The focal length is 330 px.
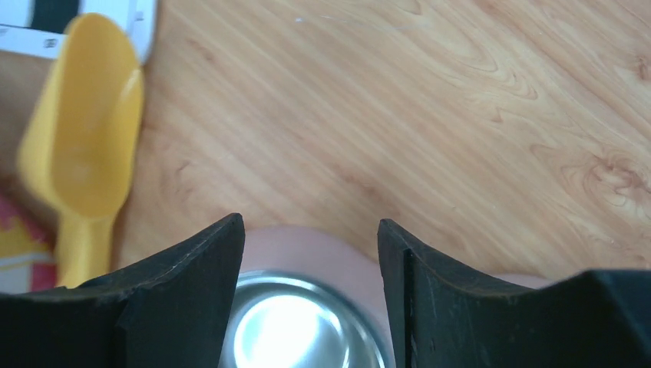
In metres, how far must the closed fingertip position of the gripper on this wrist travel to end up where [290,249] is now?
0.088

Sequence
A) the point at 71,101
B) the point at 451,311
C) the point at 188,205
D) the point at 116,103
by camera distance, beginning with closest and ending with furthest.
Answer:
the point at 451,311, the point at 71,101, the point at 116,103, the point at 188,205

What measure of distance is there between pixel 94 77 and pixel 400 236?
193 millimetres

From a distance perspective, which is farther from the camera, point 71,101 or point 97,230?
point 97,230

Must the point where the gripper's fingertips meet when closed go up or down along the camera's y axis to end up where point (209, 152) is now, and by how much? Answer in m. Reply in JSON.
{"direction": "up", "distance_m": 0.039}

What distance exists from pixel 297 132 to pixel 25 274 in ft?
0.600

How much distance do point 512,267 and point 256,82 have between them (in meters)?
0.215

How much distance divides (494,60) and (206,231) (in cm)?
20.7

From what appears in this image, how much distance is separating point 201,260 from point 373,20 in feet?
0.627

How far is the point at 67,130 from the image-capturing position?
0.587 ft

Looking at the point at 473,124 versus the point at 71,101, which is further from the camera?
the point at 473,124

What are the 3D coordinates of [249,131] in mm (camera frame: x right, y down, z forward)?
(-50, -35, 227)

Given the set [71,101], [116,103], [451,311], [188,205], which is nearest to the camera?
[451,311]

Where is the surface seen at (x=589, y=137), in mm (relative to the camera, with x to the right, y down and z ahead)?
(175, -29, 214)

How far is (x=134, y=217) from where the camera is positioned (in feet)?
0.774

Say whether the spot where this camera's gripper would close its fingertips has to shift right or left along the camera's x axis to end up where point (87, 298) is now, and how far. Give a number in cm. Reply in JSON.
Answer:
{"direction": "left", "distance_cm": 3.4}

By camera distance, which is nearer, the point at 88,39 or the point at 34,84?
the point at 88,39

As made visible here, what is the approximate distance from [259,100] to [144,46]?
8.8 cm

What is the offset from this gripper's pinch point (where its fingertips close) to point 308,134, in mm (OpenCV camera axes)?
(-3, -50, 76)

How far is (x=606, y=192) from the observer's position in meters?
0.216

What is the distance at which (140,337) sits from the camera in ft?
0.217

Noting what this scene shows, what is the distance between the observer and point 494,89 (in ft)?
0.709

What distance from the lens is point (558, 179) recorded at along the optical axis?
0.217 metres

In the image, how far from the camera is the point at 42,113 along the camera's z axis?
0.175 metres

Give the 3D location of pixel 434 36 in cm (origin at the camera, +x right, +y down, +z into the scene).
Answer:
(7.4, -9.6, 21.6)

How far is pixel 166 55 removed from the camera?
228 millimetres

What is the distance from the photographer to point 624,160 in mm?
214
